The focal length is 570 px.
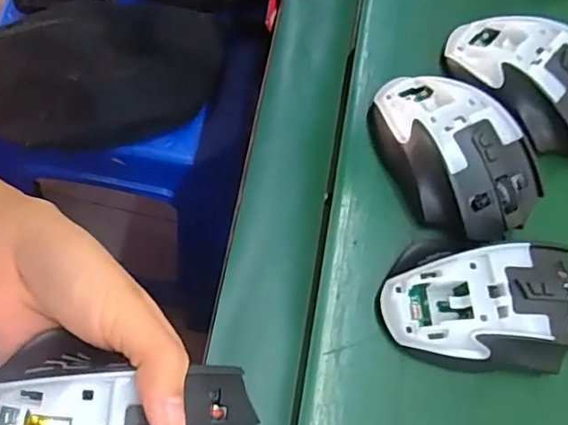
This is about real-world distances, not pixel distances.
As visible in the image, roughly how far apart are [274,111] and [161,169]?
0.847 ft

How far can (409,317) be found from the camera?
33.1 centimetres

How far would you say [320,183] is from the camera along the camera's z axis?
374 millimetres

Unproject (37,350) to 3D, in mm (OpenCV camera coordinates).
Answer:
(-98, 55, 214)

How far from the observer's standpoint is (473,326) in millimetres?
318

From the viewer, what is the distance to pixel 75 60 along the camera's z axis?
515 mm

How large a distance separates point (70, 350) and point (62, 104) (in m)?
0.384

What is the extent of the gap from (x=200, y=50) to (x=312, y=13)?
0.199m

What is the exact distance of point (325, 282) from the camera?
34.3 cm

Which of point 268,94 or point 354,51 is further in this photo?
point 354,51

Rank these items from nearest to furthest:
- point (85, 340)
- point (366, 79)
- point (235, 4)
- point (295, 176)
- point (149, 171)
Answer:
point (85, 340) < point (295, 176) < point (366, 79) < point (149, 171) < point (235, 4)

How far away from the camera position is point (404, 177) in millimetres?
371

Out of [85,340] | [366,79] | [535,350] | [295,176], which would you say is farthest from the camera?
[366,79]

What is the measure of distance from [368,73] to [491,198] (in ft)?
0.387

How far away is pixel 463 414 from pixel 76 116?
421 mm

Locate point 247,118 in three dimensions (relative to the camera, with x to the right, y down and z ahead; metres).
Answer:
(-0.042, -0.105, 0.639)

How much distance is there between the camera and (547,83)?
15.22 inches

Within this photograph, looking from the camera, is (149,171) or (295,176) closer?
(295,176)

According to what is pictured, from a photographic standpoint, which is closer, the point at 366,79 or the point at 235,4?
the point at 366,79

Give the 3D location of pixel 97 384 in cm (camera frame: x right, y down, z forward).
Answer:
(-6.9, 6.4, 20.2)

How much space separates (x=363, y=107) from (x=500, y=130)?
8.4 centimetres

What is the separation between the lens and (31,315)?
0.220 meters

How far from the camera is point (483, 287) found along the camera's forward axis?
1.067 feet
